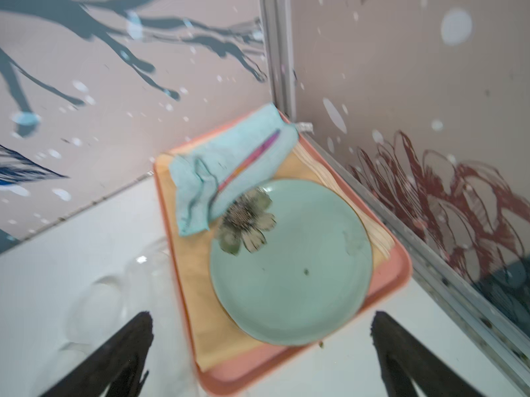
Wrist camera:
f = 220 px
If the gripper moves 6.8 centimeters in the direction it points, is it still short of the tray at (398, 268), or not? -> yes
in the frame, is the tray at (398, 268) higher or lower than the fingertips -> higher
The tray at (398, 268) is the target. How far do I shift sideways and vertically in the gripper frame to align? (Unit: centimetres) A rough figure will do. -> 16 right / 10 down
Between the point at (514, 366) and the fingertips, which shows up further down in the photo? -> the point at (514, 366)
